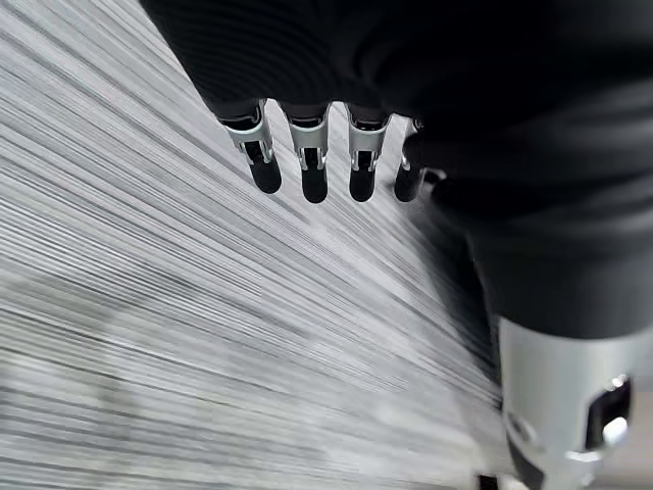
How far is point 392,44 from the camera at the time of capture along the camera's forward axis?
0.170 feet

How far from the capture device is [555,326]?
0.063 meters

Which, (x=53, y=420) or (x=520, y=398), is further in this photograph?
(x=53, y=420)

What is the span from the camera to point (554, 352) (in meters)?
0.065

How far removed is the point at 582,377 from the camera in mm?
65

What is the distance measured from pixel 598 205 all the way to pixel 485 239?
0.018 metres

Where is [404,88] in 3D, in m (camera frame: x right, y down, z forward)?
(0.012, -0.031, 0.056)

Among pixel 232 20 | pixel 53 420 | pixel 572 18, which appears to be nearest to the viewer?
pixel 572 18

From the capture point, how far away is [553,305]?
0.061 meters

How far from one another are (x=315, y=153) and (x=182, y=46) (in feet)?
0.336

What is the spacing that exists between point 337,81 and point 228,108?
60 millimetres

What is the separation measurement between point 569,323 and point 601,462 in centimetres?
4.2

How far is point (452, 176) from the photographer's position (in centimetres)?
6.2

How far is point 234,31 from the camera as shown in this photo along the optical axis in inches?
2.48

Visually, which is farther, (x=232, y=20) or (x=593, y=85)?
(x=232, y=20)

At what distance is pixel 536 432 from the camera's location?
0.076m

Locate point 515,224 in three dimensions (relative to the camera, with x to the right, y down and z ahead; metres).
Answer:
(0.032, -0.007, 0.056)

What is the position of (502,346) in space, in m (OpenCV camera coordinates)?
(0.040, 0.020, 0.076)

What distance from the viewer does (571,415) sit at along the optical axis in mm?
70

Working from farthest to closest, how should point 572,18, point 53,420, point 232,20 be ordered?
point 53,420 > point 232,20 > point 572,18

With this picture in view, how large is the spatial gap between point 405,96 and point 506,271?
3.9cm

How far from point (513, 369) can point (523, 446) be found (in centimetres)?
2.3

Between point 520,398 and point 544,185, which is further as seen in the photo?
point 520,398
